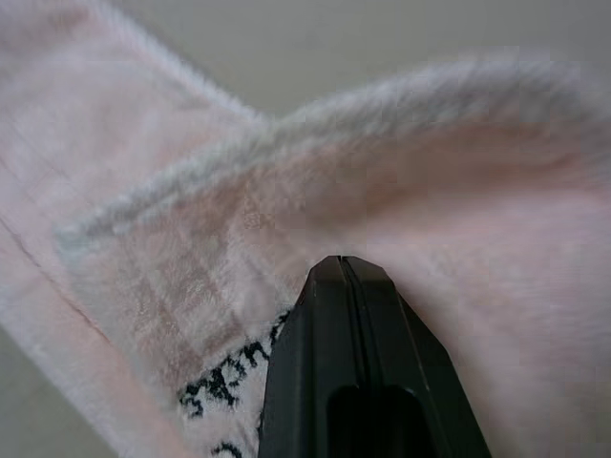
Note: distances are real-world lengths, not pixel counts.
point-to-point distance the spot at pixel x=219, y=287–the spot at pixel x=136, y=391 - 3 cm
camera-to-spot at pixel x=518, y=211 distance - 8 cm
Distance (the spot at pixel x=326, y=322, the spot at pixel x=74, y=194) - 8 cm
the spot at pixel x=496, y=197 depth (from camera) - 8 cm
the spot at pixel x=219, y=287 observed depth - 9 cm
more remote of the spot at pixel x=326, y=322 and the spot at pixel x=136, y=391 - the spot at pixel x=136, y=391
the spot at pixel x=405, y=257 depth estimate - 9 cm
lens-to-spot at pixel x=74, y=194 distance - 10 cm
